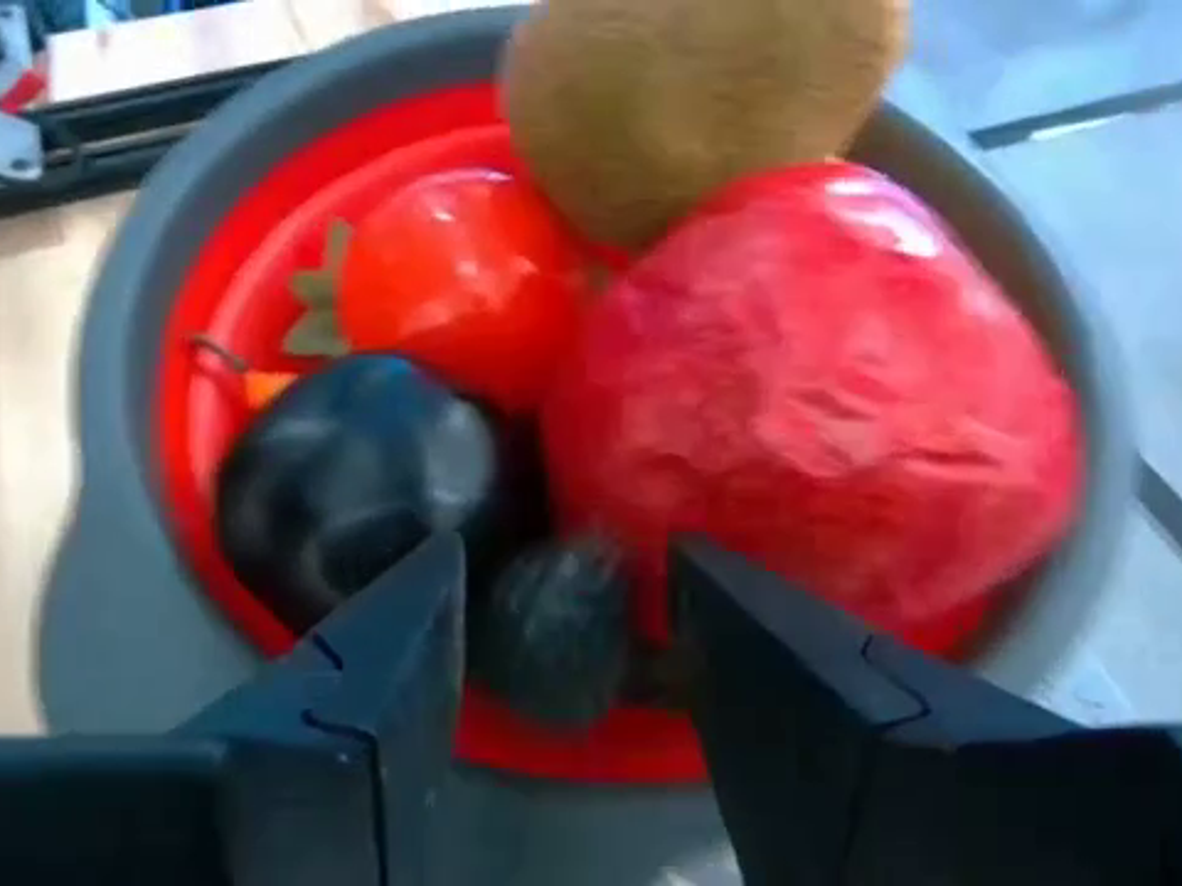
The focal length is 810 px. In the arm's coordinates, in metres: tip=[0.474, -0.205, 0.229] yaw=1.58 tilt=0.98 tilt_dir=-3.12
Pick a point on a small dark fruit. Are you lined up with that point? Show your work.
Small dark fruit: at (557, 626)
Where the gripper would land if lowered vertically: (580, 589)
Error right in the picture ≈ -0.004 m
Error up in the picture ≈ -0.005 m
Picture right, in the arm's axes = (cos(yaw), sin(yaw)) = (cos(1.58), sin(1.58)) = (-0.009, 1.000)
Picture up, in the arm's axes = (-sin(yaw), cos(yaw)) = (-1.000, -0.009)
Move = error right × picture right + error up × picture up = -0.004 × (-0.009, 1.000) + (-0.005) × (-1.000, -0.009) = (0.005, -0.004) m
New position = tip + move = (0.474, -0.205) + (0.005, -0.004) = (0.479, -0.209) m
Length of the move = √(0.005² + (-0.004)²) = 0.006 m
Lined up (within 0.02 m)? 0.006 < 0.02, so yes
